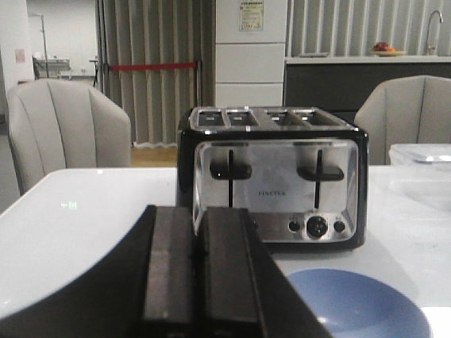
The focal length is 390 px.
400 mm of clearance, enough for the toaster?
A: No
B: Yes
B

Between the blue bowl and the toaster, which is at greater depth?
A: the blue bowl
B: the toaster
B

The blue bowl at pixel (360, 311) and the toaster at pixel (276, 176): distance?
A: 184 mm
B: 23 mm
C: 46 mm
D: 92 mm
A

